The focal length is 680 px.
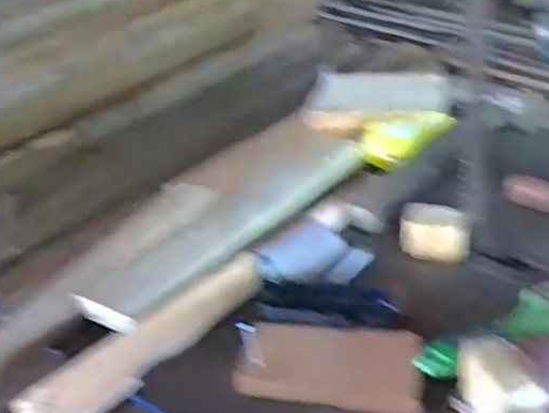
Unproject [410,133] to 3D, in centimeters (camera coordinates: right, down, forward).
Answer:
(16.2, -8.7, 81.9)

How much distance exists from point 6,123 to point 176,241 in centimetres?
110.0

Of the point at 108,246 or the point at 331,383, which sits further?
the point at 108,246

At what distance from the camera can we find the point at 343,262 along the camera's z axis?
64.3 cm

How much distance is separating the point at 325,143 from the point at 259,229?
0.198 metres

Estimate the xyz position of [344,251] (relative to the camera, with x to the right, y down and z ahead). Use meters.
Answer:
(0.067, 0.044, 0.658)

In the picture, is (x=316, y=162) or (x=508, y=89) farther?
(x=508, y=89)

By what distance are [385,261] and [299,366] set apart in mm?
228

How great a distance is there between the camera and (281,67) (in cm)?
227.3

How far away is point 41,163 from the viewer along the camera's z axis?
1614 millimetres

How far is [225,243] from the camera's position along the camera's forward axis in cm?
64.7

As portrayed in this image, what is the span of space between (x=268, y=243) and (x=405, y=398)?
0.218 m

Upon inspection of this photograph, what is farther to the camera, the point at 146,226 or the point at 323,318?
the point at 146,226

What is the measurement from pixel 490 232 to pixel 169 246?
33.9 centimetres

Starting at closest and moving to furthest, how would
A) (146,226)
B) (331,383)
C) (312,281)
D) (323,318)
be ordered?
(331,383), (323,318), (312,281), (146,226)

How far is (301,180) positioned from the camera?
76.5 cm

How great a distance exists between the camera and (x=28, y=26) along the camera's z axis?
1.608m

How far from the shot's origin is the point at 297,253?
64.6 cm

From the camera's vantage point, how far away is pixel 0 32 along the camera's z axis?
1574 millimetres

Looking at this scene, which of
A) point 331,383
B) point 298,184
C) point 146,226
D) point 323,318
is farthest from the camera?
point 298,184

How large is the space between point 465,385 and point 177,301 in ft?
0.778

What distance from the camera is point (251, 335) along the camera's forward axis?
0.526 m

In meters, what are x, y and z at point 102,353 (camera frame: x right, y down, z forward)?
(-0.134, 0.114, 0.517)
